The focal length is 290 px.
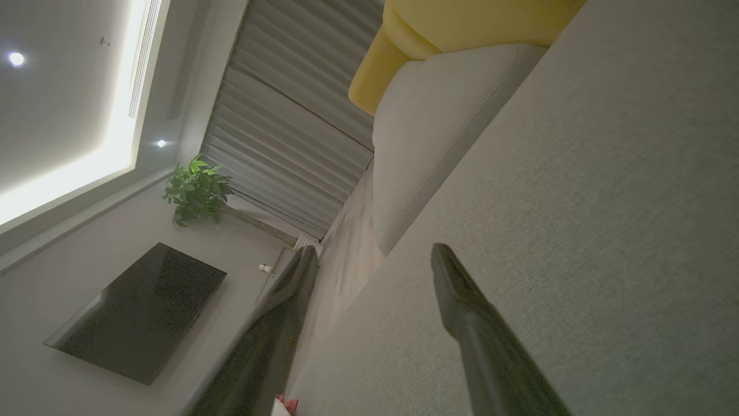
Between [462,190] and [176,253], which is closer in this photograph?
[462,190]

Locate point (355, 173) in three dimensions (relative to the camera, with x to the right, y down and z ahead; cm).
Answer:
(-20.3, -81.4, 404.4)

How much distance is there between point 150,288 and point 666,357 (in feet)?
10.157

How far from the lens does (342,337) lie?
48.7cm

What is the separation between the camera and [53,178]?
92.84 inches

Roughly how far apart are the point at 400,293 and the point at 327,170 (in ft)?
12.580

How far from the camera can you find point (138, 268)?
2491 millimetres

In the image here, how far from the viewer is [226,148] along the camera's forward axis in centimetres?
389.4

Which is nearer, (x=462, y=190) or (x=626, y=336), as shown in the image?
(x=626, y=336)

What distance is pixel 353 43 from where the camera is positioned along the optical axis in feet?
10.786

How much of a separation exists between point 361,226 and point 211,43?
289.2cm

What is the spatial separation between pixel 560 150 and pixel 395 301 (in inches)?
9.36

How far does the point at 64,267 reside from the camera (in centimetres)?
220.3

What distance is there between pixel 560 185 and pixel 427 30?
48.95 inches

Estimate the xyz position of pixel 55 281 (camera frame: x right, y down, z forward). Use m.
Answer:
(-2.443, 0.395, 2.091)

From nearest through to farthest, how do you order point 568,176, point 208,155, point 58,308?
1. point 568,176
2. point 58,308
3. point 208,155

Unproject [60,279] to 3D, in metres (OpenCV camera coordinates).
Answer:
(-2.430, 0.387, 2.126)

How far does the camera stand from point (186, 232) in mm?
3184

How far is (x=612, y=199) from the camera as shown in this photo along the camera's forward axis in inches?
6.85

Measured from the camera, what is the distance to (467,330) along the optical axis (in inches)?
2.97

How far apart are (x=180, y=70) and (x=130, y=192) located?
151.4 centimetres

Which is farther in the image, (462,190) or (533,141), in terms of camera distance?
(462,190)

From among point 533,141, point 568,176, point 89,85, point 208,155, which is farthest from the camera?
point 208,155
